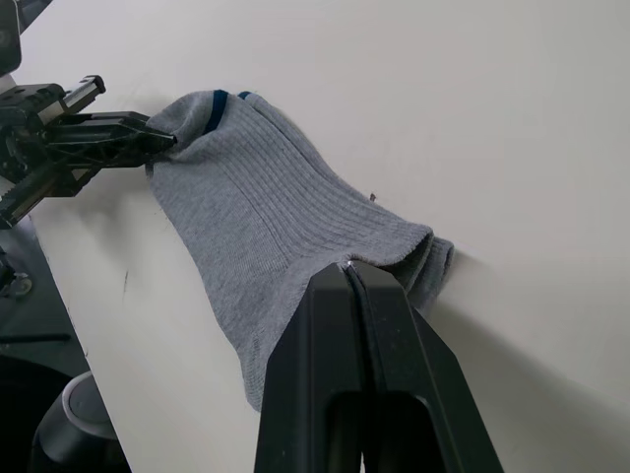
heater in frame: No.
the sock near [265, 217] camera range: 18.7 centimeters.
